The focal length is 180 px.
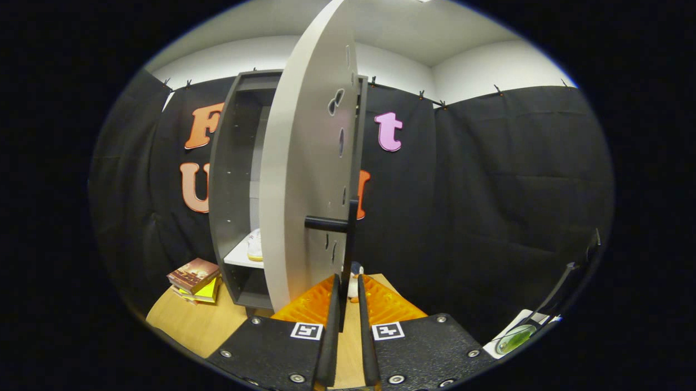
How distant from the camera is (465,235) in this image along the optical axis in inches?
35.20

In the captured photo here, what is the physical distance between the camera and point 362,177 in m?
1.011

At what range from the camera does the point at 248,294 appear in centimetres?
47.3

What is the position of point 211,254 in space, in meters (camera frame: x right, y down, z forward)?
(-0.742, 0.359, 0.730)

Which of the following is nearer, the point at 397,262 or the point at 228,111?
the point at 228,111

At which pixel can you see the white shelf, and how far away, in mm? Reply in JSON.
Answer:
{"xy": [238, 258], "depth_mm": 420}

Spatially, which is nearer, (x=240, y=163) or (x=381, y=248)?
(x=240, y=163)

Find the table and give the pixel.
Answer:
[191, 321]

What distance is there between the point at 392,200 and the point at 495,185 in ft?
2.059

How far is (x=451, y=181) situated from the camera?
1027mm

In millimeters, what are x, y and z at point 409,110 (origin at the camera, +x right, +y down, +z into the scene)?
(407, -662, 1047)

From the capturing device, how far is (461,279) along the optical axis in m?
0.850

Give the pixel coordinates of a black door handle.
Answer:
[349, 244]

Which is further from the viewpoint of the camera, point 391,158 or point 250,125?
point 391,158

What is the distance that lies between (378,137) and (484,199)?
74.3 centimetres

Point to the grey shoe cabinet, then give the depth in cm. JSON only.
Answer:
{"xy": [231, 177], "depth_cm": 48.0}

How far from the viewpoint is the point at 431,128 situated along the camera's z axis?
42.41 inches

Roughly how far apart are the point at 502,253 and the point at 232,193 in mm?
1244

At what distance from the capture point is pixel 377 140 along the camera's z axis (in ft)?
3.348

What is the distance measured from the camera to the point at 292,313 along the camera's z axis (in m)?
0.079

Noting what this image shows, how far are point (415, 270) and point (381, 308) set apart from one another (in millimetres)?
1247
